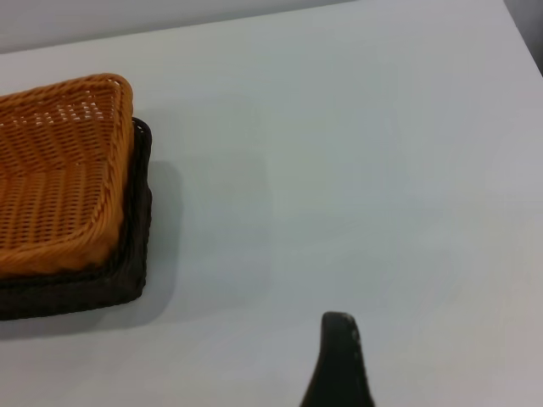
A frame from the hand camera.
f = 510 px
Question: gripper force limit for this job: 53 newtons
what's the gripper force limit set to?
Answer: the gripper force limit is 53 newtons.

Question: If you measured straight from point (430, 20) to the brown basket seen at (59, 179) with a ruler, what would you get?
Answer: I'd say 492 millimetres.

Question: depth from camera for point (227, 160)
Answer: Maybe 590 millimetres.

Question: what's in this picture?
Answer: a brown woven basket nested in a darker one sits at the left of a mostly empty white table, with a black gripper finger at the bottom.

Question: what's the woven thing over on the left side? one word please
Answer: basket

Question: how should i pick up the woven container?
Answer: grip it gently by the rim

